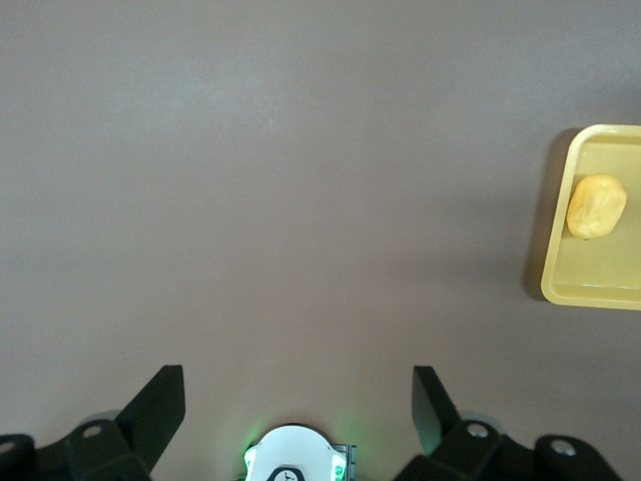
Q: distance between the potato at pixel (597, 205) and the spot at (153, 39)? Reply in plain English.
Around 668 mm.

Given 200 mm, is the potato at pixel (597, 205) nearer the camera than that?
No.

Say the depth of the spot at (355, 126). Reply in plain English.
Around 566 mm.

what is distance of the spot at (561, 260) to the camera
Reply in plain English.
588 mm.

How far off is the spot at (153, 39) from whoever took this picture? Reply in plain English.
Depth: 560 mm.

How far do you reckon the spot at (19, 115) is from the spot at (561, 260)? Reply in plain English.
About 871 mm, straight-line.

